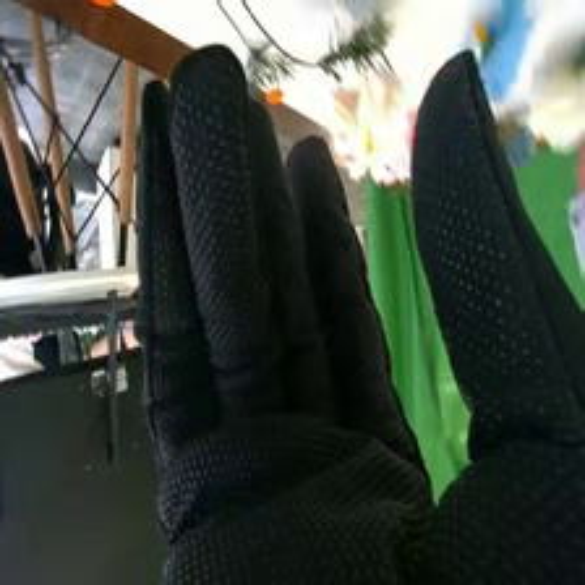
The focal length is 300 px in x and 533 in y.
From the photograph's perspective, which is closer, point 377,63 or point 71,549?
point 377,63

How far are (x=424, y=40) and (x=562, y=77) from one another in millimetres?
140

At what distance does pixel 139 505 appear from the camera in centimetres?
73.1

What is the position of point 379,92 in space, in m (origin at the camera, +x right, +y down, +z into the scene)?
(0.066, -0.086, 0.228)

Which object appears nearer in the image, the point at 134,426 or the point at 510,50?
the point at 510,50

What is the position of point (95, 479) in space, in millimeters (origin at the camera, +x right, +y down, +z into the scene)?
(-456, 243, 667)

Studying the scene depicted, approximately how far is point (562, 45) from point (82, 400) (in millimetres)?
852

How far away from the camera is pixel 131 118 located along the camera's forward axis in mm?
786

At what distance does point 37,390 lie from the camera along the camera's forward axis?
61.5cm

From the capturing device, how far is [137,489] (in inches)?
28.78

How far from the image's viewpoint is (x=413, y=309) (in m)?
1.32

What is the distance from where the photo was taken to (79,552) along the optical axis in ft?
2.09

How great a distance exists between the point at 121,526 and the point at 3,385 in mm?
290

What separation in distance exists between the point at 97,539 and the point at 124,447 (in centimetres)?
11.8

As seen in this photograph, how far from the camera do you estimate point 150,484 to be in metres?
0.75

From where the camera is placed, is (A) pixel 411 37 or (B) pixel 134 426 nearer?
(A) pixel 411 37

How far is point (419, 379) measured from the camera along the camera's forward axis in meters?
1.29

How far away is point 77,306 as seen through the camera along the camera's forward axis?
656 mm

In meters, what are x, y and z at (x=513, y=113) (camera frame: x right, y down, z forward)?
(0.206, -0.094, 0.276)

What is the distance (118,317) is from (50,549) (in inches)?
11.53
